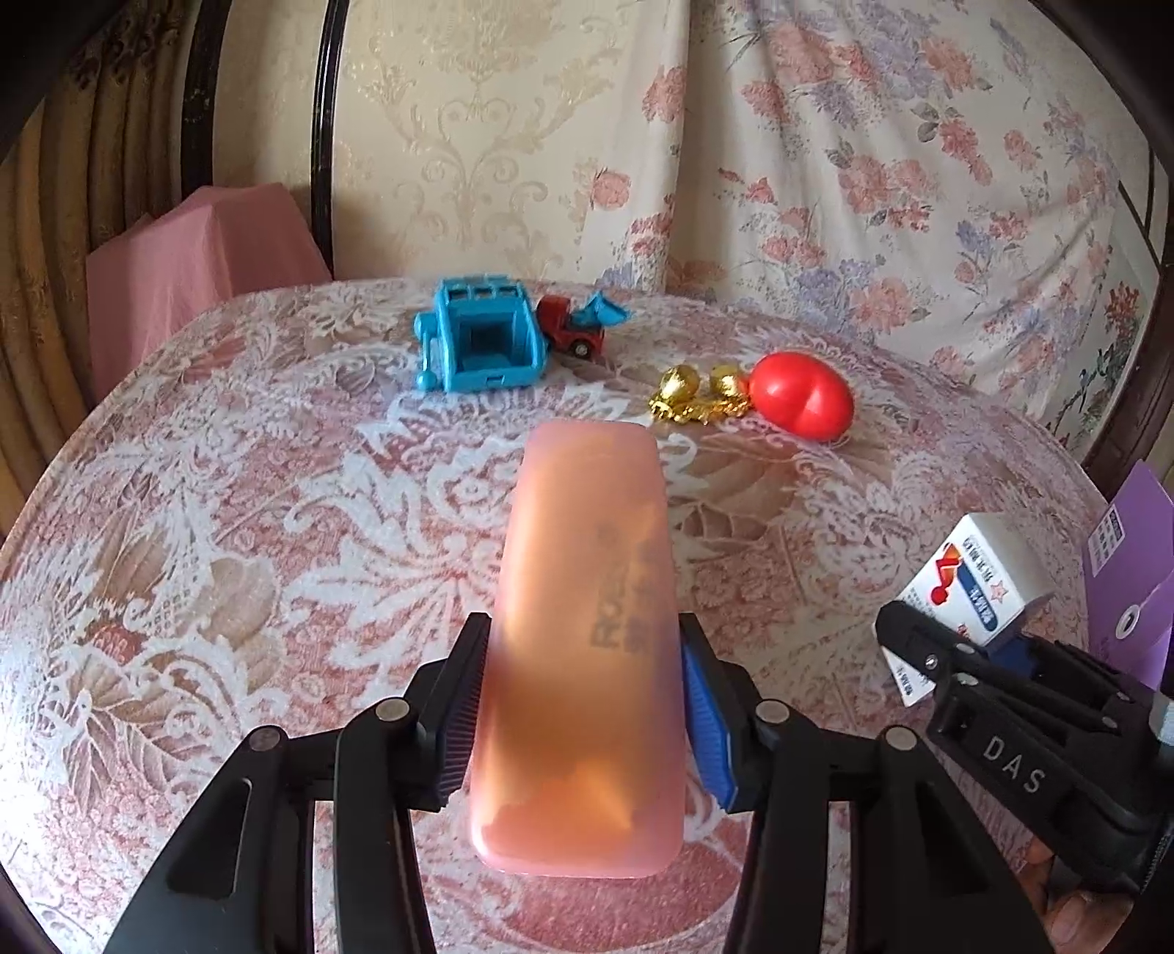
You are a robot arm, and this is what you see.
Pick the farther one: the long peach-pink case or the blue toy near (483, 339). The blue toy
Could you tell me the width of the long peach-pink case? 4.5 cm
Find the real distance, not the image one, between the long peach-pink case near (577, 783) and the blue toy near (483, 339). 23.3 cm
